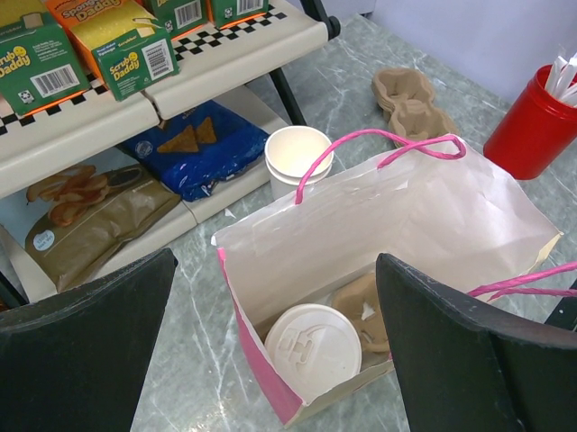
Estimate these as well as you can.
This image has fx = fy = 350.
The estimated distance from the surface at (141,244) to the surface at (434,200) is 0.377 m.
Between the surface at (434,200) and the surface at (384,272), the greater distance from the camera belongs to the surface at (434,200).
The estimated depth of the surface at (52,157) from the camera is 0.310 m.
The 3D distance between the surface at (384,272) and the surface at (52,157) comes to 0.309 m.
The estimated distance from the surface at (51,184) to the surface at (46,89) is 0.197 m.
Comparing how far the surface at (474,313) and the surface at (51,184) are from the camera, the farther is the surface at (51,184).
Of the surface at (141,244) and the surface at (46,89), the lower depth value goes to the surface at (46,89).
